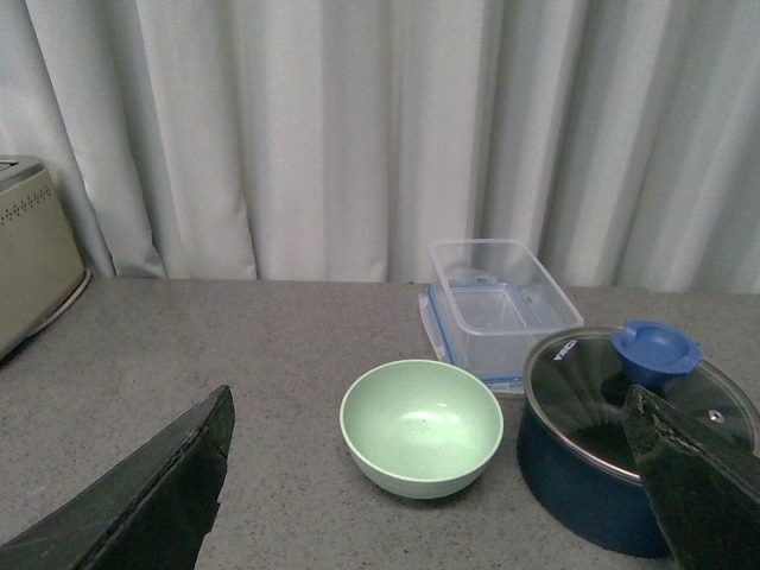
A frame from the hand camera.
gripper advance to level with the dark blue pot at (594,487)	13.7 cm.
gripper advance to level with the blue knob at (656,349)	20.1 cm.
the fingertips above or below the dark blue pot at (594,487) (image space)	Above.
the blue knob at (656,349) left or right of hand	Right.
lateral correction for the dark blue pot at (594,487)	Right.
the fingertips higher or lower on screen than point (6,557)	Higher.
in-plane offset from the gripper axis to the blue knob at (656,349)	Right: 19.3 cm, then down: 13.9 cm.
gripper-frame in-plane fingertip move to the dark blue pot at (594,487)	Right: 13.9 cm, then down: 21.0 cm.
